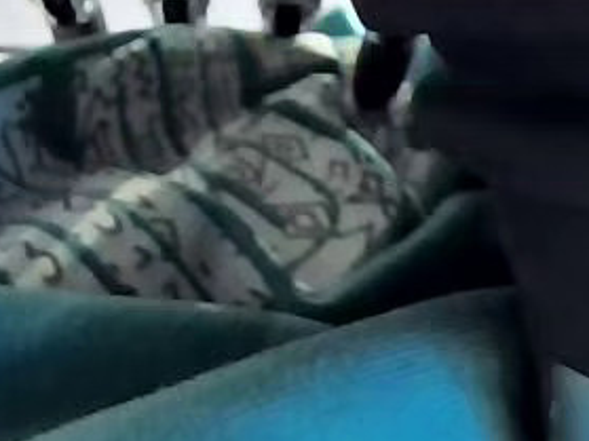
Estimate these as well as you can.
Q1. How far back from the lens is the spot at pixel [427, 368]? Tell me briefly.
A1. Approximately 3.1 inches.

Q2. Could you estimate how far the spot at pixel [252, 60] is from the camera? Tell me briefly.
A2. About 5.5 inches from the camera.

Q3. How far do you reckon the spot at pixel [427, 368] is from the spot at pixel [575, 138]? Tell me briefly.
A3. That's roughly 1.3 inches.

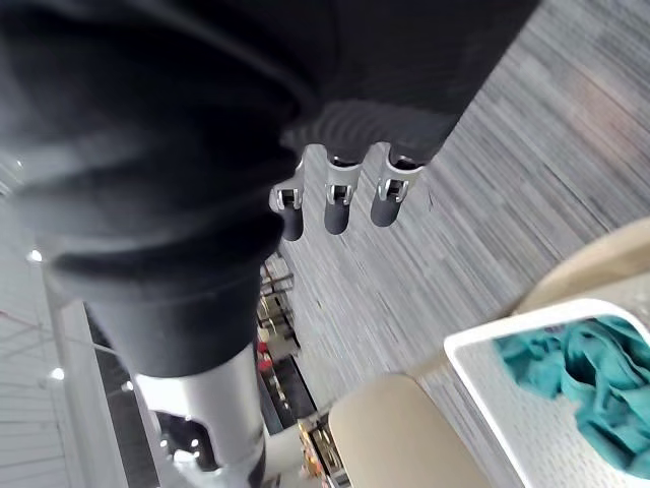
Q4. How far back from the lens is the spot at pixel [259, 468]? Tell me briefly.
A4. Approximately 3.3 inches.

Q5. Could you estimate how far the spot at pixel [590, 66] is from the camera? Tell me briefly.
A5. About 23.0 inches from the camera.

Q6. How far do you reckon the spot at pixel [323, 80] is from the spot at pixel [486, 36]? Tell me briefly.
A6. That's roughly 1.4 inches.

